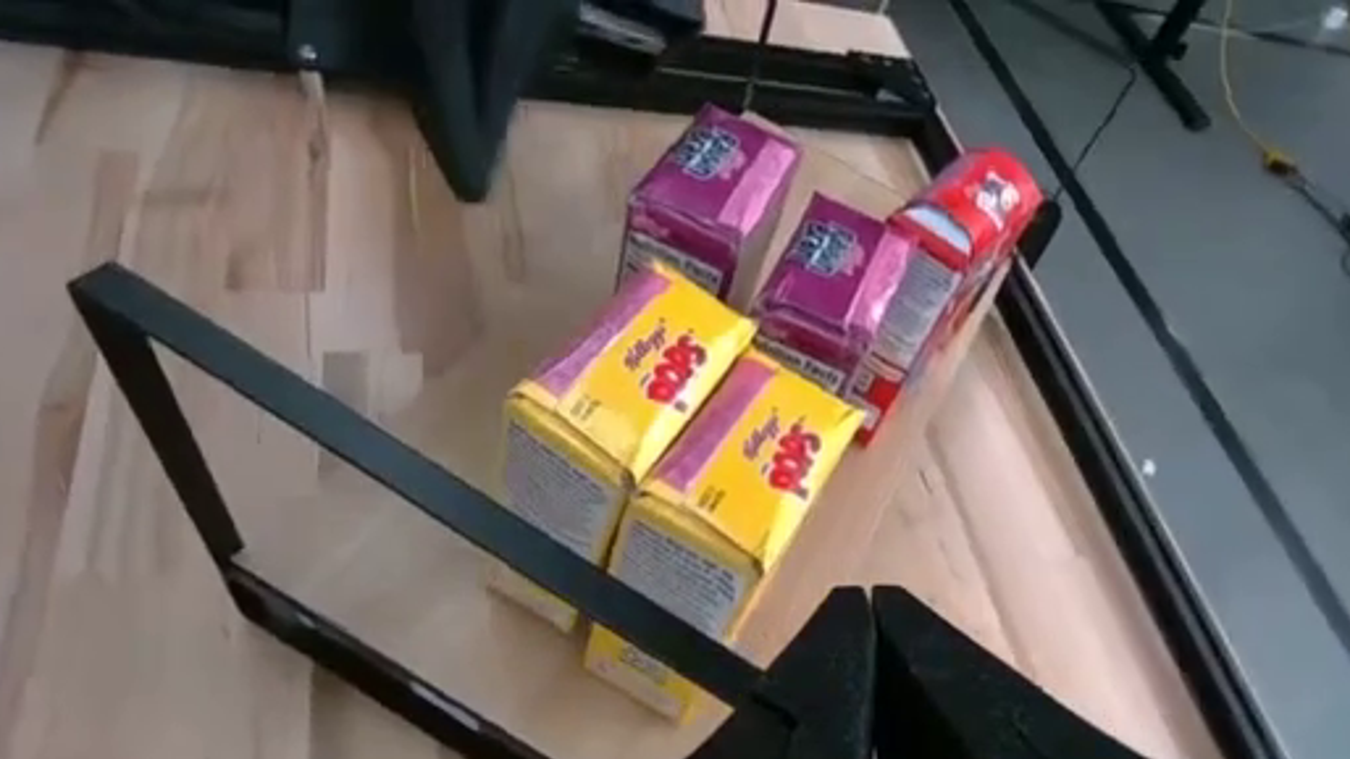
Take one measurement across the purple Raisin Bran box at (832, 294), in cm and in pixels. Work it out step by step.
Real size ≈ 3.8 cm
Edge pixels: (775, 266), (880, 318)
Apparent size = √((880 − 775)² + (318 − 266)²) = 117 px
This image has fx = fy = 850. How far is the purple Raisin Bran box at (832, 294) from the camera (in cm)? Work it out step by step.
Distance from the camera = focal length × real size ÷ apparent size = 850 × 3.8 ÷ 117 = 27.6 cm
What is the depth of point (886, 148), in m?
0.64
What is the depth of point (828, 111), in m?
0.63
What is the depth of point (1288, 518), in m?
1.90
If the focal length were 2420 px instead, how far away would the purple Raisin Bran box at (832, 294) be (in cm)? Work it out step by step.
Distance from the camera = focal length × real size ÷ apparent size = 2420 × 3.8 ÷ 117 = 78.6 cm
